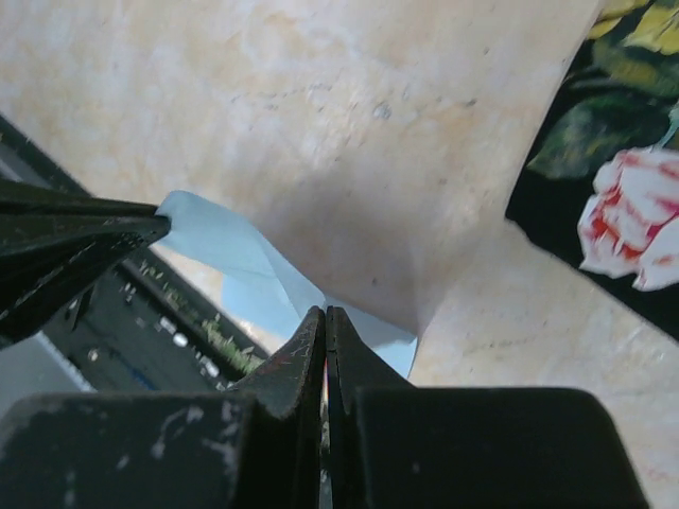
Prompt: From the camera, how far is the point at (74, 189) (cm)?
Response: I'd estimate 33.7 centimeters.

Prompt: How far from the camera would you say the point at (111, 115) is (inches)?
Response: 11.9 inches from the camera.

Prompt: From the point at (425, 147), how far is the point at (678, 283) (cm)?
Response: Around 11.6 centimeters.

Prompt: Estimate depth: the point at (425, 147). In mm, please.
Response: The camera is 205 millimeters from the point at (425, 147).

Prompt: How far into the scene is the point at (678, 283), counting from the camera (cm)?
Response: 14.8 centimeters or so.

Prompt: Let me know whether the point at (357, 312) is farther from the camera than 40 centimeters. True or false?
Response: false

